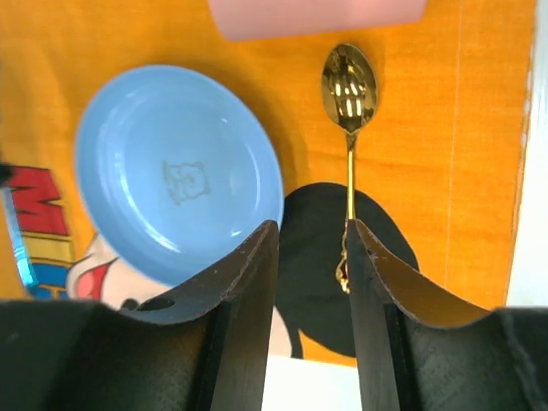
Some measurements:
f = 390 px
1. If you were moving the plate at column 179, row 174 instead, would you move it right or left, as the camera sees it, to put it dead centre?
right
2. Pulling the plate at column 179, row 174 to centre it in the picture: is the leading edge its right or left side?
right
